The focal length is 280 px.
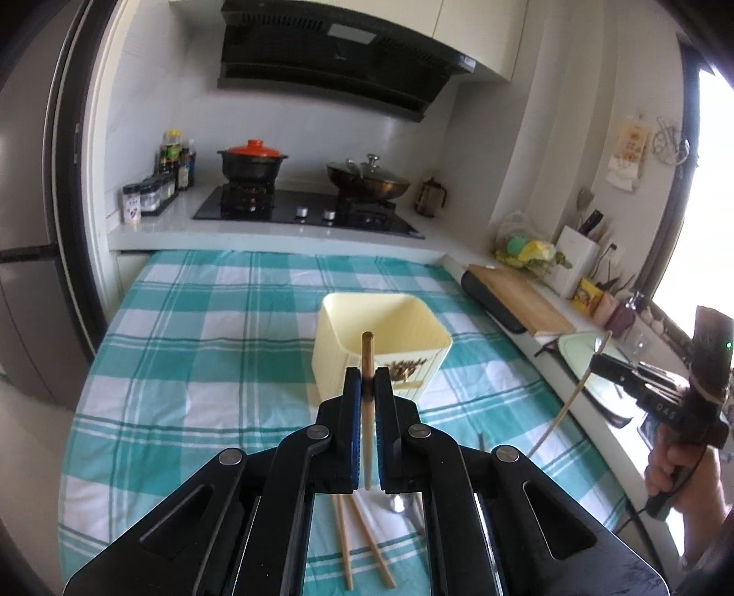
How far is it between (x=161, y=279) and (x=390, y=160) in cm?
109.0

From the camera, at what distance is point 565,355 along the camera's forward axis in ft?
1.627

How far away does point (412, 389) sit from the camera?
1.250 feet

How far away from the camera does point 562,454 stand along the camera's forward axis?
1.183 feet

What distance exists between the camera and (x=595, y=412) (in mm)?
381

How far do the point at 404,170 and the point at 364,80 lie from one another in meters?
0.493

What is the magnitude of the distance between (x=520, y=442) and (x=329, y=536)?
335 millimetres

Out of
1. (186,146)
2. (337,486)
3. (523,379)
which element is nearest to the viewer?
(337,486)

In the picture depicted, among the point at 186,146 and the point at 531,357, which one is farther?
the point at 186,146

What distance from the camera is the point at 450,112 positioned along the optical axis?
1.114m

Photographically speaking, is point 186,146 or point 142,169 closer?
point 142,169

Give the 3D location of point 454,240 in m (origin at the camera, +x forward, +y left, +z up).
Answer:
(1.031, -0.344, 0.240)

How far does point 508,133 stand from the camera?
2.708 ft

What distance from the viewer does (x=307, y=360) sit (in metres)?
0.442

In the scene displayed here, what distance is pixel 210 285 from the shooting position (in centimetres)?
53.5

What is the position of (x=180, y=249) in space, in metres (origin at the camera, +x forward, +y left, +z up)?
(0.610, 0.472, 0.140)

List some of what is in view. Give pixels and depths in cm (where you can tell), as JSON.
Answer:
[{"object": "metal spoon", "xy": [401, 504], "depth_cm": 26.3}, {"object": "wooden chopstick", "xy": [368, 357]}, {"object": "pan", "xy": [367, 181], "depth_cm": 84.4}, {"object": "red-lidded pot", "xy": [252, 161], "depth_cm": 74.4}, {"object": "cream utensil holder", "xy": [382, 321], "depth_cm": 43.7}]

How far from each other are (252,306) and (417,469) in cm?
50.8
